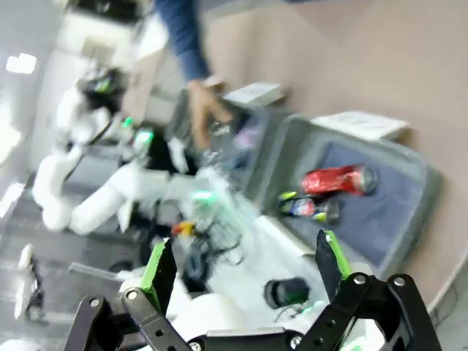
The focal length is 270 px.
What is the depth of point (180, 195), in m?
1.090
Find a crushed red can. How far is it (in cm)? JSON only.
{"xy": [356, 178], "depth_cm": 41.6}
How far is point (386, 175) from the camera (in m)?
0.403
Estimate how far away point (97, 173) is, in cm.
490.9
